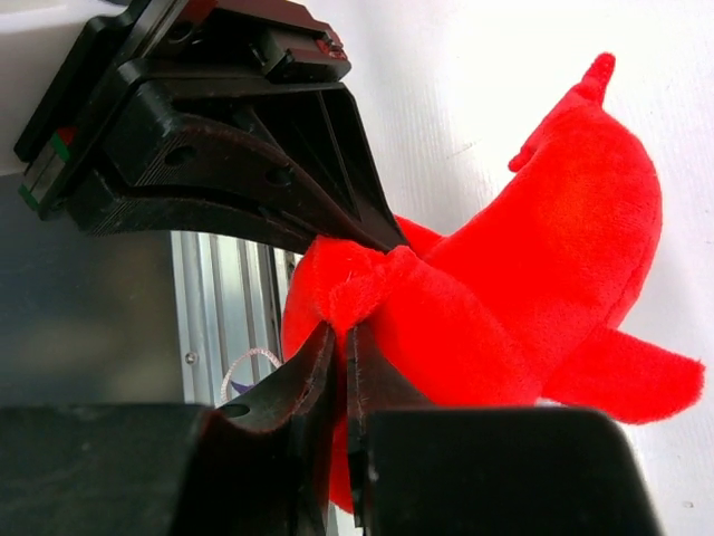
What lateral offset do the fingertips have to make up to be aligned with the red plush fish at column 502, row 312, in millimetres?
right by 57 mm
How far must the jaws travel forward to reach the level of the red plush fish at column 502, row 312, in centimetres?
1.0 cm
